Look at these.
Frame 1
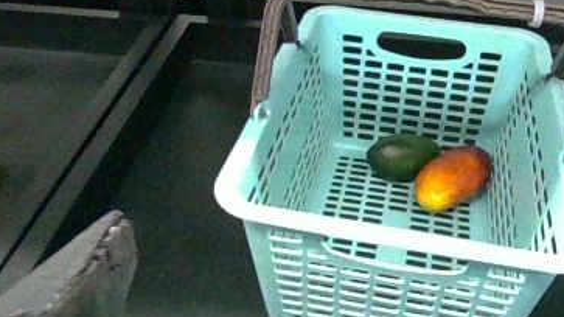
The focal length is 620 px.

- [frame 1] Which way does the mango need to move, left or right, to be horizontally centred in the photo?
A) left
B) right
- A)
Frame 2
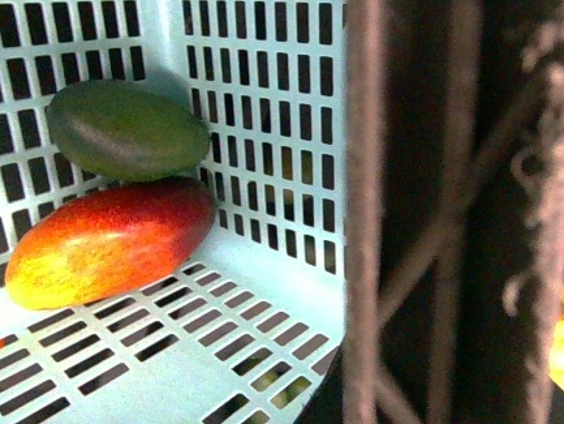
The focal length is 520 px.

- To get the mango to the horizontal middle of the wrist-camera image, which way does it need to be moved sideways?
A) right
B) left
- A)
